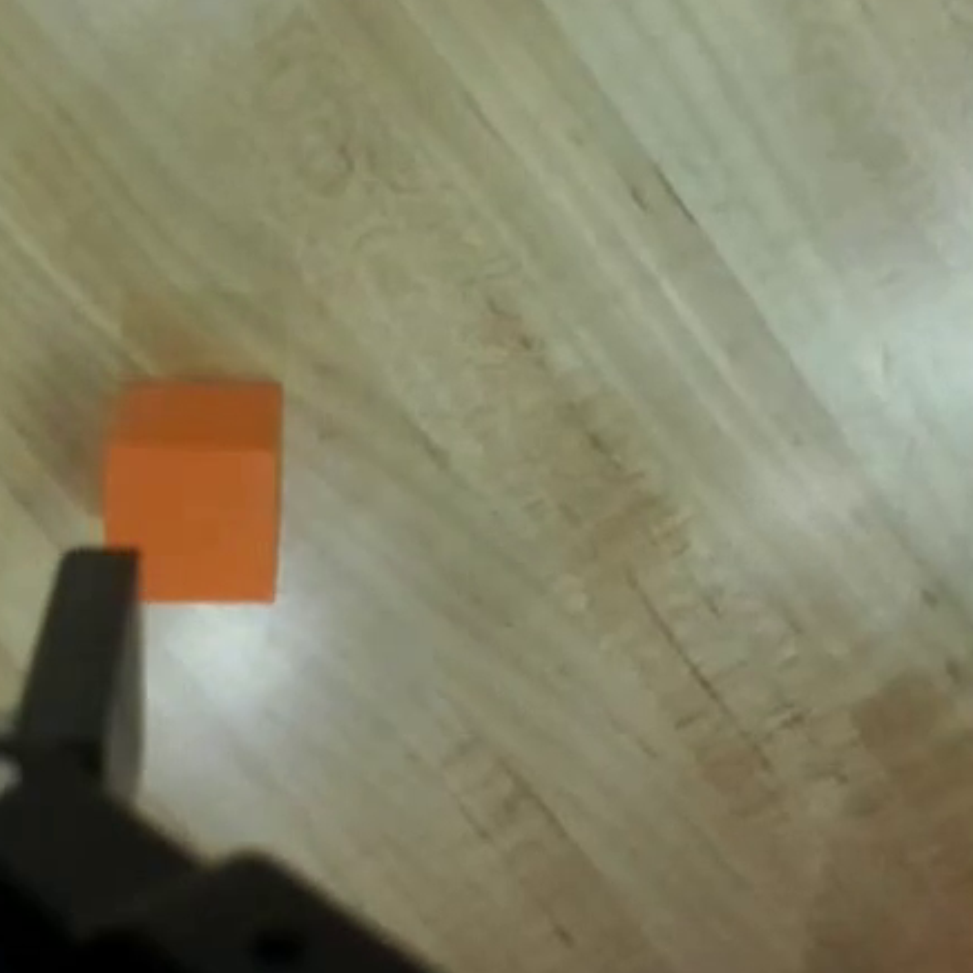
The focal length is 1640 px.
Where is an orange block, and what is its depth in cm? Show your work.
Pixel: (201, 501)
Opposite edges: (101, 490), (280, 490)
Apparent span = 280 - 101 = 179 px
True span ≈ 2.6 cm
Depth = focal length * true span / apparent span = 1640 * 2.6 / 179 = 23.8 cm
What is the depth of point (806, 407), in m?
0.261
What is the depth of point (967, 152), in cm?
24.5
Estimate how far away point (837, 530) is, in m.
0.269
